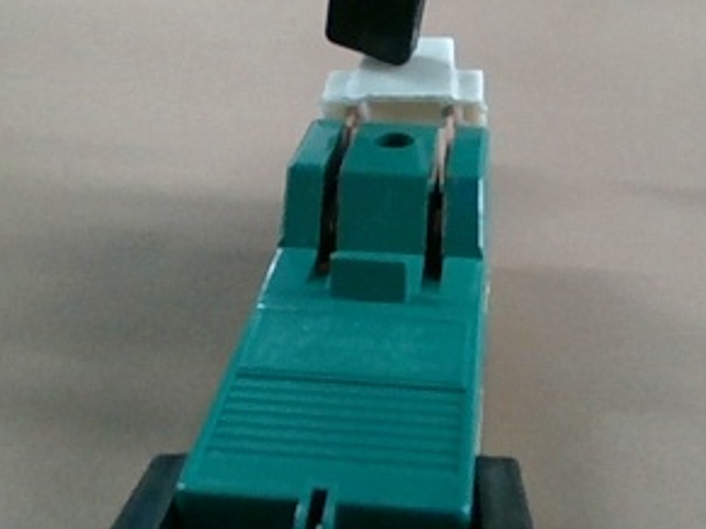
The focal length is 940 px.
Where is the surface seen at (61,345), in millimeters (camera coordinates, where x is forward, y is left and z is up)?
(218, 65, -18)

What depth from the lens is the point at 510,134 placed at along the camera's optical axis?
32.7 centimetres

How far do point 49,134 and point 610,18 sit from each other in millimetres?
280

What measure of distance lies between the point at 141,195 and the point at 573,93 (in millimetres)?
176

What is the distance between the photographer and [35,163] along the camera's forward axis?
30.1 cm

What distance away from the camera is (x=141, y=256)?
25.3cm

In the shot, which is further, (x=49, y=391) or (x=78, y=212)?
(x=78, y=212)

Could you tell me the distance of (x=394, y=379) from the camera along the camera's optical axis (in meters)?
0.16

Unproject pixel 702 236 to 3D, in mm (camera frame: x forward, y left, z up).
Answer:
(263, -100, 8)

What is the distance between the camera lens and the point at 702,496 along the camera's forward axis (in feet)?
0.57

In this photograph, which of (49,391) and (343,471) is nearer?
(343,471)

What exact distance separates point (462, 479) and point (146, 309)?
0.381 ft

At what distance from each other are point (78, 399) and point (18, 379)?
16 mm

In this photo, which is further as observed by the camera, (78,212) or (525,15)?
(525,15)

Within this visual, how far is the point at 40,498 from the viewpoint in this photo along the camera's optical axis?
17.7cm

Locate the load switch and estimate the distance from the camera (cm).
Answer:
(348, 418), 14.9 cm

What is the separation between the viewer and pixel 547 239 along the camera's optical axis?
262 mm

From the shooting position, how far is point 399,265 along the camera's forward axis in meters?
0.18
